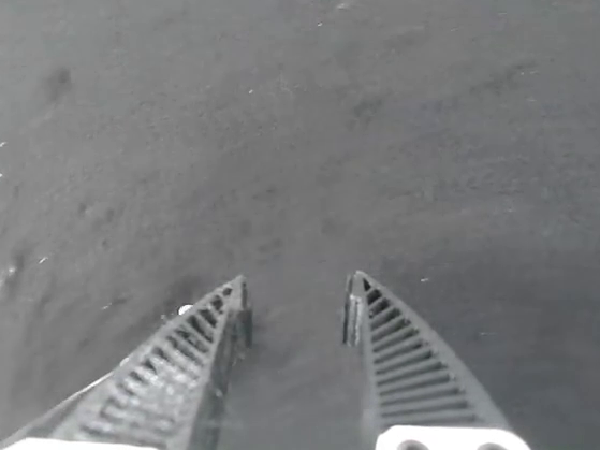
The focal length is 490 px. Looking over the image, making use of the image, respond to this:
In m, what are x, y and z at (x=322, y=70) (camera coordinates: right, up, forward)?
(0.010, 0.070, 0.222)

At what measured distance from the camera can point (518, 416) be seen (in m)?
0.146

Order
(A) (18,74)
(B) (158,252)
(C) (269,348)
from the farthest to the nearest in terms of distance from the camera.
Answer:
(A) (18,74)
(B) (158,252)
(C) (269,348)

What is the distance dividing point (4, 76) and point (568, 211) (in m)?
0.307

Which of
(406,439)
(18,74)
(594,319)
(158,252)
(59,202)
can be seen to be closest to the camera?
(406,439)

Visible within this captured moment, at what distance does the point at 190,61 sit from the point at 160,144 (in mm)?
49

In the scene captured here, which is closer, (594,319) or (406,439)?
(406,439)

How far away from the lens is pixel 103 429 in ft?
0.270

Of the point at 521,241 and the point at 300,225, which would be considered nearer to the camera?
the point at 521,241

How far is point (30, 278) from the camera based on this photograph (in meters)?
0.222

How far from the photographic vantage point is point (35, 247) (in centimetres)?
22.9

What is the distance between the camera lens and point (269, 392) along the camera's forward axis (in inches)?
6.69

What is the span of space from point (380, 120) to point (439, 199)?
0.143 feet

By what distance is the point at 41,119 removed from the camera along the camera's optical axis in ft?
0.871

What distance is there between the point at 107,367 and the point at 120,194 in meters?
0.079

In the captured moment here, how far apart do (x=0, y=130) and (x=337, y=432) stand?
0.244 metres

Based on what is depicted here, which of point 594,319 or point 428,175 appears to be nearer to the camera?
point 594,319

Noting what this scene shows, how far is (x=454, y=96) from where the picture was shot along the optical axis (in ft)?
0.645

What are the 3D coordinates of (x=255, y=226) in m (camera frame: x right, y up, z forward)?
(-0.018, 0.000, 0.199)

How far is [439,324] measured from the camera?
163 millimetres

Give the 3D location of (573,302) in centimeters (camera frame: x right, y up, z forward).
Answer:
(8.6, -2.4, 15.4)

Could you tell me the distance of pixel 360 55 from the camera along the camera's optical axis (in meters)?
0.219

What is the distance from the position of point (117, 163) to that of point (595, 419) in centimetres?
21.5
